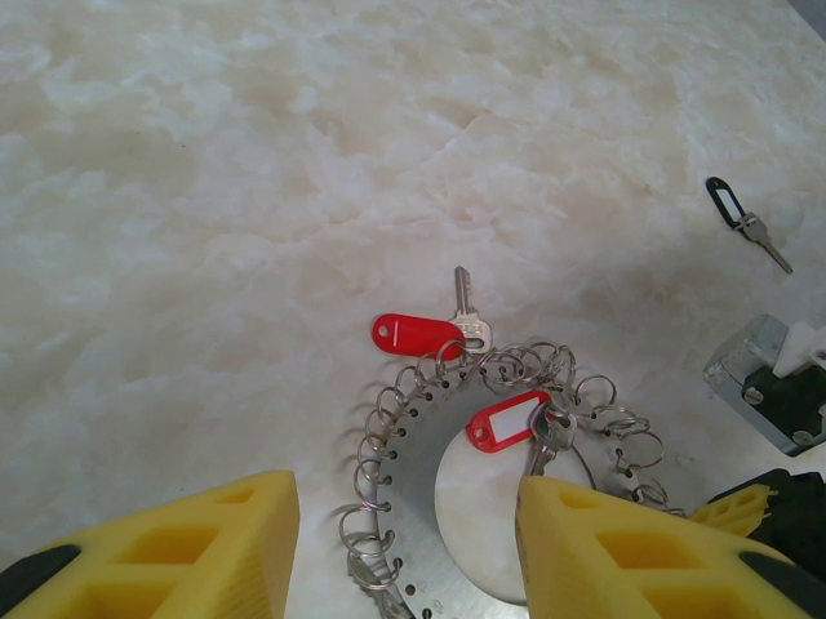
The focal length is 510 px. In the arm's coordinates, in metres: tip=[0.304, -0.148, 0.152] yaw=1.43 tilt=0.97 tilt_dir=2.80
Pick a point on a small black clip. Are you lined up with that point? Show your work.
Small black clip: pixel (715, 186)
Where the gripper would land if it went straight down: (313, 544)
Offset right in the image ≈ 0.281 m
Offset up in the image ≈ 0.255 m
Image right, in the arm's axes = (cos(yaw), sin(yaw)) = (cos(1.43), sin(1.43)) = (0.140, 0.990)
Image up, in the arm's axes = (-sin(yaw), cos(yaw)) = (-0.990, 0.140)
Move = offset right × image right + offset up × image up = 0.281 × (0.140, 0.990) + 0.255 × (-0.990, 0.140) = (-0.213, 0.314) m
Goal = tip + move = (0.304, -0.148) + (-0.213, 0.314) = (0.091, 0.166) m
Distance to move = √((-0.213)² + 0.314²) = 0.379 m
Lined up (within 0.02 m)? 0.379 ≥ 0.02, so no
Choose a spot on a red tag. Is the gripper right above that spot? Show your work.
Red tag: pixel (497, 426)
Where the gripper would land if it went straight down: (313, 544)
Offset right in the image ≈ 0.084 m
Offset up in the image ≈ 0.054 m
Image right, in the arm's axes = (cos(yaw), sin(yaw)) = (cos(1.43), sin(1.43)) = (0.140, 0.990)
Image up, in the arm's axes = (-sin(yaw), cos(yaw)) = (-0.990, 0.140)
Move = offset right × image right + offset up × image up = 0.084 × (0.140, 0.990) + 0.054 × (-0.990, 0.140) = (-0.042, 0.091) m
Goal = tip + move = (0.304, -0.148) + (-0.042, 0.091) = (0.262, -0.057) m
Distance to move = √((-0.042)² + 0.091²) = 0.100 m
Lined up (within 0.02 m)? 0.100 ≥ 0.02, so no
